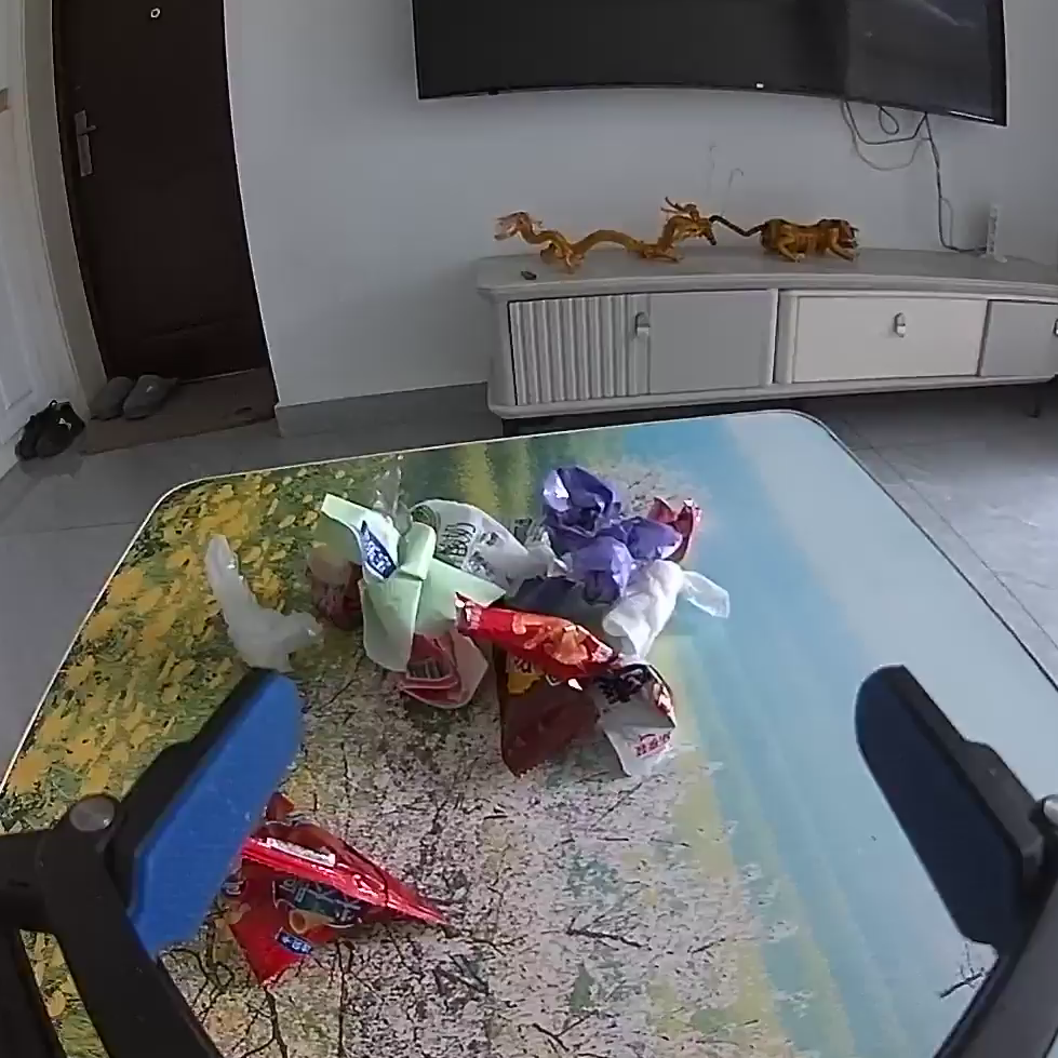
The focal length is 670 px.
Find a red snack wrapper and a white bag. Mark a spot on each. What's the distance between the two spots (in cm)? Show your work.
Red snack wrapper: at (561, 647), depth ~ 28.0 cm
White bag: at (266, 633), depth ~ 31.7 cm
Gap across the image ~ 15.8 cm
Depth gap = 31.7 - 28.0 = 3.7 cm
Distance = sqrt(gap across the image**2 + depth gap**2) = sqrt(15.8**2 + 3.7**2) = 16.2 cm
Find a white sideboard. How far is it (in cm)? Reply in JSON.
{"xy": [717, 325], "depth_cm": 139.0}
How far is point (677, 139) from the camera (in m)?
1.435
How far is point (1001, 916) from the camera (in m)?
0.053
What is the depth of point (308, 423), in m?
1.692
